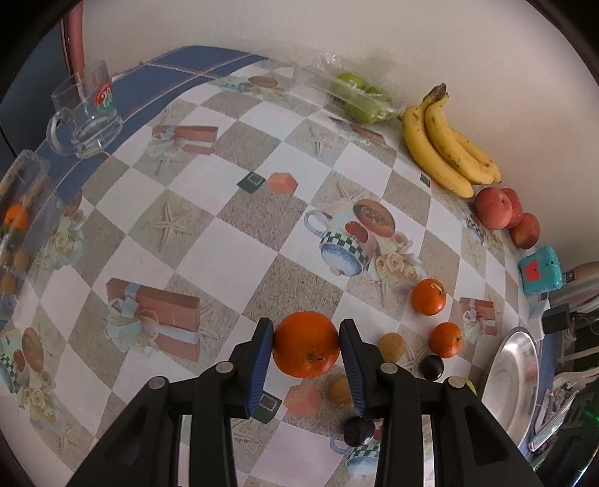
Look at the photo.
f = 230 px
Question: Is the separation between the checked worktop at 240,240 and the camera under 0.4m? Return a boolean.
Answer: True

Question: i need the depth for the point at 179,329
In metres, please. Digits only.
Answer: 0.154

